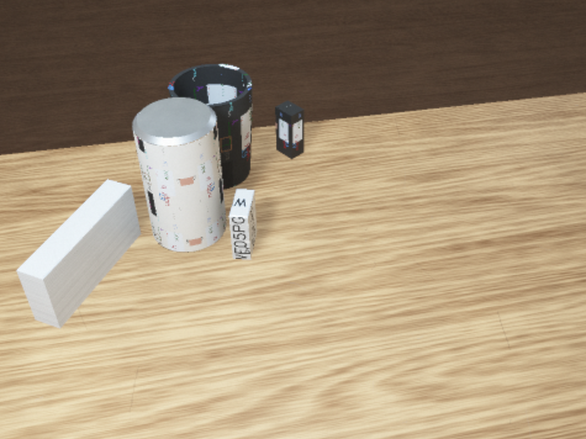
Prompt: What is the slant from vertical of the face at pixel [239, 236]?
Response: 0°

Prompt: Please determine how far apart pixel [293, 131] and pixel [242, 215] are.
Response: 14.8 centimeters

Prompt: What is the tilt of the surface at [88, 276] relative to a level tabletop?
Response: 90°

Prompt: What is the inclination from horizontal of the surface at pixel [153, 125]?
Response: 0°

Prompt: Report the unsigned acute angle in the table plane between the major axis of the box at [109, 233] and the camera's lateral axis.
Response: 68°

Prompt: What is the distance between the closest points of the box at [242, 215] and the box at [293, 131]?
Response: 11.2 centimeters

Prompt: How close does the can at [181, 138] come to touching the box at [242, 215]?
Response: 1.2 centimeters

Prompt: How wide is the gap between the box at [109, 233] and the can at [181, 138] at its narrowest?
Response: 1.1 centimeters

